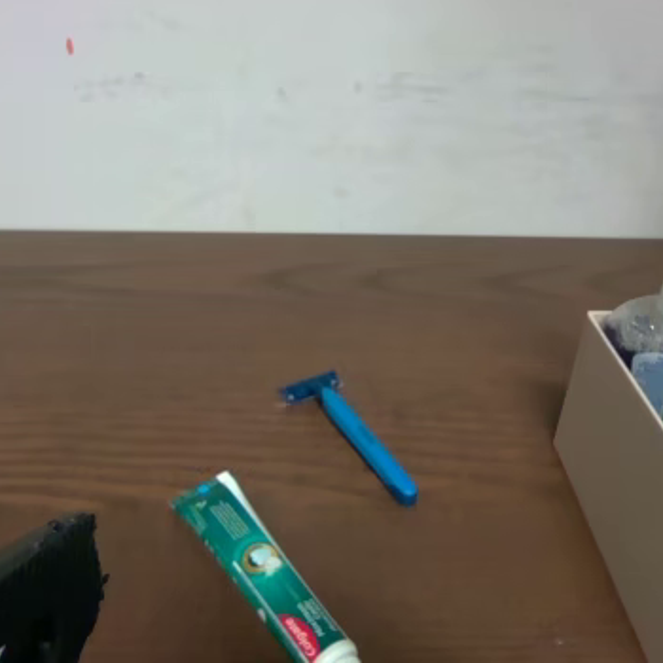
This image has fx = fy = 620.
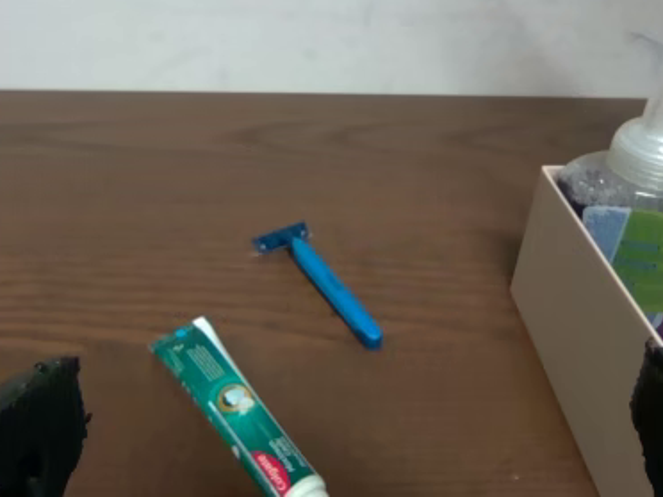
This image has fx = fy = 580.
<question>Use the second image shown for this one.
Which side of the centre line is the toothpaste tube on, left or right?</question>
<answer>Left.</answer>
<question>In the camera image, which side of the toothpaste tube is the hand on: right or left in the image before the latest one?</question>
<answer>Right.</answer>
